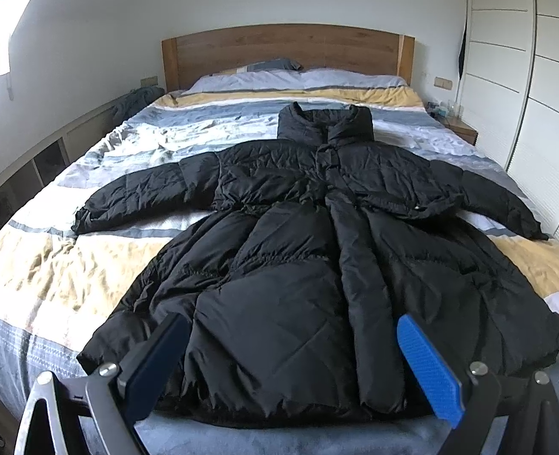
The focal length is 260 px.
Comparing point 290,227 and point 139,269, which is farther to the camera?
point 139,269

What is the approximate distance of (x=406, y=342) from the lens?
0.10 meters

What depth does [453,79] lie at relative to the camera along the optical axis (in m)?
1.52

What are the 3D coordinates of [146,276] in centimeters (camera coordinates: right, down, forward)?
(-19.0, 6.7, 33.4)

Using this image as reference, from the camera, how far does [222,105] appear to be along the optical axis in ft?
4.04

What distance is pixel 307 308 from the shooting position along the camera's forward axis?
0.769ft

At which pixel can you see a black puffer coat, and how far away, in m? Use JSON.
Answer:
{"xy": [319, 258], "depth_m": 0.297}

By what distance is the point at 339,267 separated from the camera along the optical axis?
0.29 m

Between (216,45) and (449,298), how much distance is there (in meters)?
1.99

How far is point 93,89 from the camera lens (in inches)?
53.56

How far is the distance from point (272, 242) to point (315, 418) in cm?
20.7

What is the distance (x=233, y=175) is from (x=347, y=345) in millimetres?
403

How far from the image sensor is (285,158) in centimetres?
61.4

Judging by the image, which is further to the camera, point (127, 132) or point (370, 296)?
point (127, 132)

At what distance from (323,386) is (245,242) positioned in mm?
213

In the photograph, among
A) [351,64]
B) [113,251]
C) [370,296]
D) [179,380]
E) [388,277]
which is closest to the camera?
[179,380]

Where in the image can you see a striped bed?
[42, 275]

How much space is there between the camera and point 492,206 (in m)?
0.43

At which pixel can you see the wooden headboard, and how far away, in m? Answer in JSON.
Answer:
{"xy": [289, 53], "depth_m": 1.540}

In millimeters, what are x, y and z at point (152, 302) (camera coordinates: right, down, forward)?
(-165, 95, 299)
